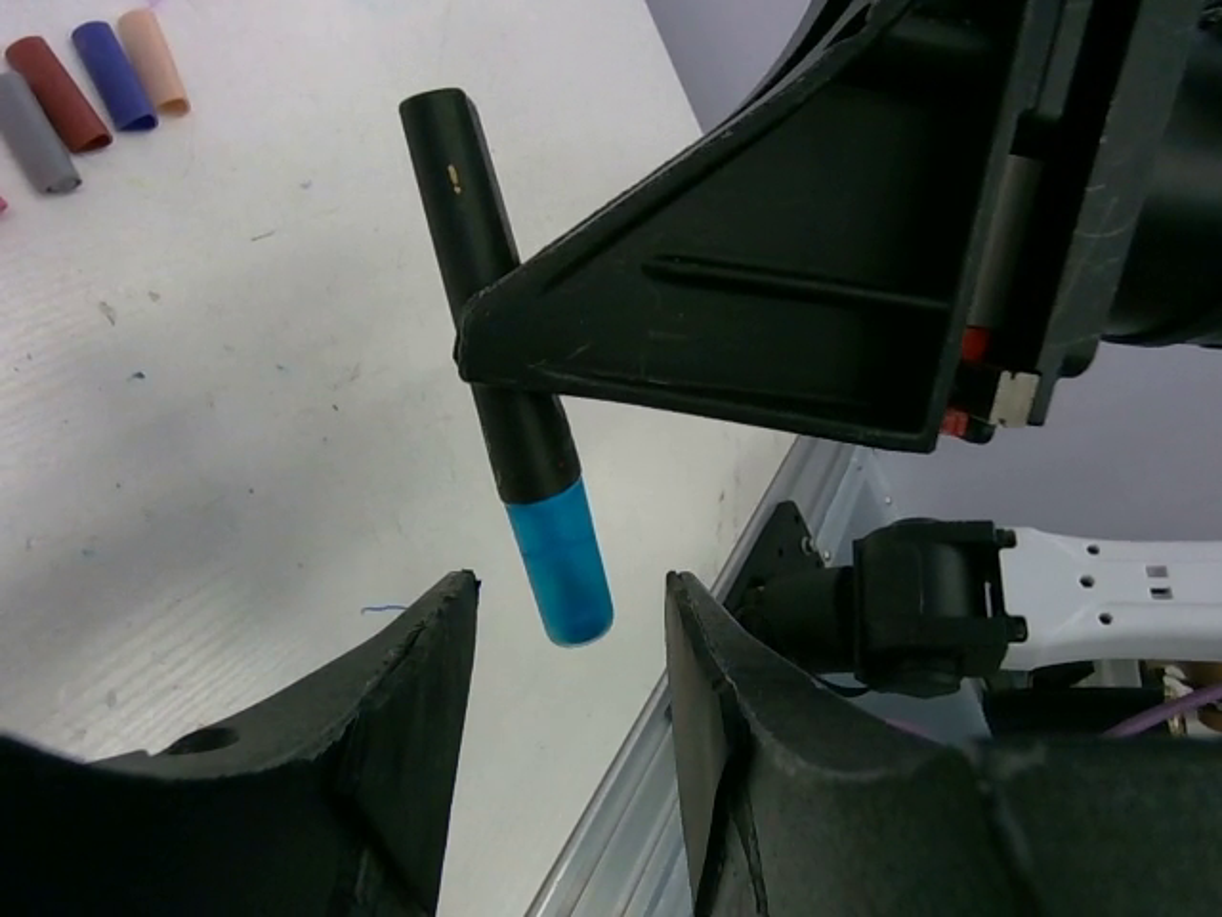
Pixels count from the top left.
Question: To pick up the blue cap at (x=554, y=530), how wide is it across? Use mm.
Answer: 15 mm

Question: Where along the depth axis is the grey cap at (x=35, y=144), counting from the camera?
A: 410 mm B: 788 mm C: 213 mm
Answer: C: 213 mm

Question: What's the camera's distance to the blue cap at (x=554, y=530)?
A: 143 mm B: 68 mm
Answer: A: 143 mm

